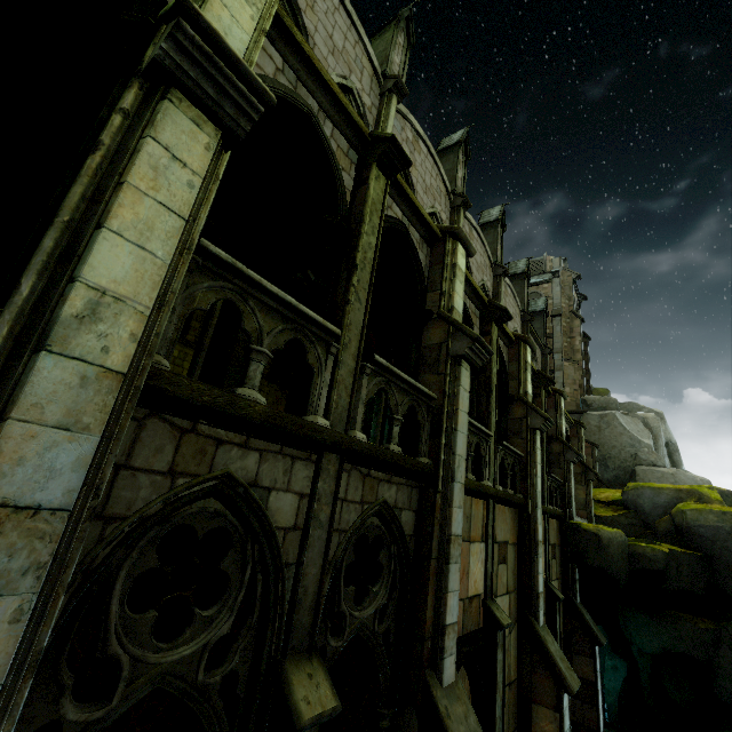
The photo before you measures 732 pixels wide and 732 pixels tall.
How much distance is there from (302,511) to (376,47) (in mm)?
17271

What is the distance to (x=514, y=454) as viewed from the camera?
11.0 metres

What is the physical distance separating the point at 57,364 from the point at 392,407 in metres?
4.55

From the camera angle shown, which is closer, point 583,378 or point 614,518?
point 614,518

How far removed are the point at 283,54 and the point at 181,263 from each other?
430 cm

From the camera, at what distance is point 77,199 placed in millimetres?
2564

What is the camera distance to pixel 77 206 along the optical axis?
8.41 ft

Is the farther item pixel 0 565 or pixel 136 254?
pixel 136 254

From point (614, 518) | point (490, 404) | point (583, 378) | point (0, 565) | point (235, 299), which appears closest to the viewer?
point (0, 565)

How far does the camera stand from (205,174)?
10.7 feet

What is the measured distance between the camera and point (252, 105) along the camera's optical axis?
3.30 m

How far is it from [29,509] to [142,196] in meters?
2.21

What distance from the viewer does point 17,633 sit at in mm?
2004

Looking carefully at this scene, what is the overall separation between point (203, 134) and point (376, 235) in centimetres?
340

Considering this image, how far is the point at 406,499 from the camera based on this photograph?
20.3 feet

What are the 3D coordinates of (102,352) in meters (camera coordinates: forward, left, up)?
(2.45, 1.76, 0.09)

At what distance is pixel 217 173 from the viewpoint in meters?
3.49

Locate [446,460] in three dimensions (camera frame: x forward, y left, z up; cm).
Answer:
(670, -148, -173)

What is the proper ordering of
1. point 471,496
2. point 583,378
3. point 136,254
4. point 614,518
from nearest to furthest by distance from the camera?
point 136,254 < point 471,496 < point 614,518 < point 583,378

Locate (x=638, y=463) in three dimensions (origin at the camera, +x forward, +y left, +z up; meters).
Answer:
(25.50, -19.01, -6.81)

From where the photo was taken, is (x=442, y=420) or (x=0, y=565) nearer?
(x=0, y=565)

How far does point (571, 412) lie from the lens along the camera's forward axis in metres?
30.0

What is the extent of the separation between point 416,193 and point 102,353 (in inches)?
576
